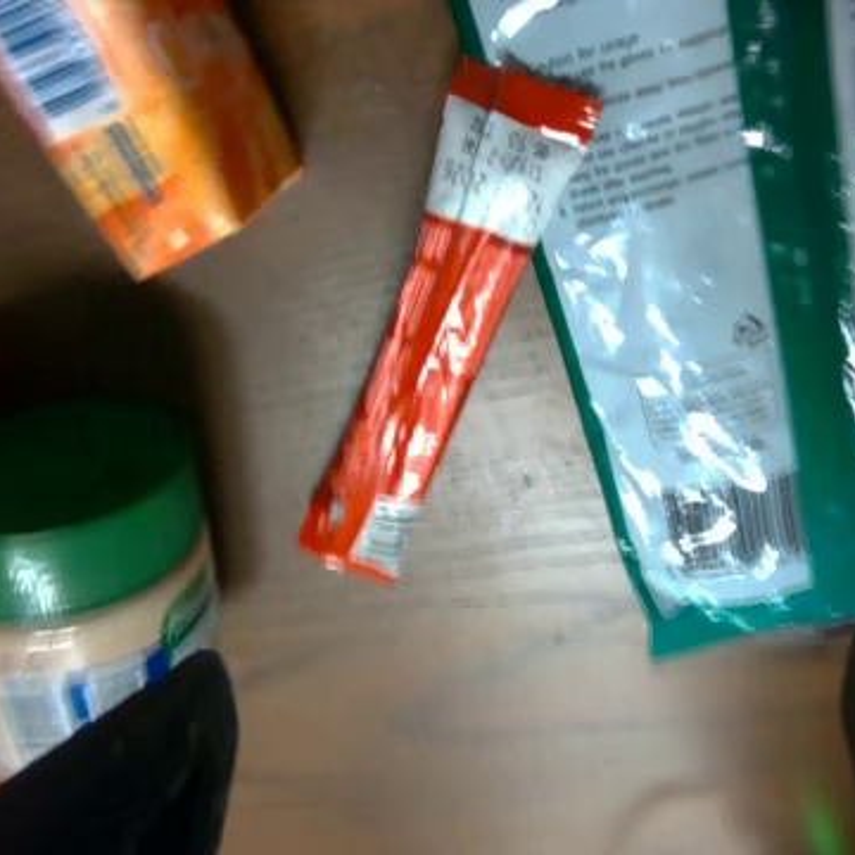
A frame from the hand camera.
Which way, up or down in the image, would the green-lidded jar have to slide to end up at the red snack bag near (518, 122)?
up
For the green-lidded jar to end up at the red snack bag near (518, 122), does it shift right or left?
right
Would the barcode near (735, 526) turn out too wide for fingers spreading to 8.3 centimeters? (Y/N)
N
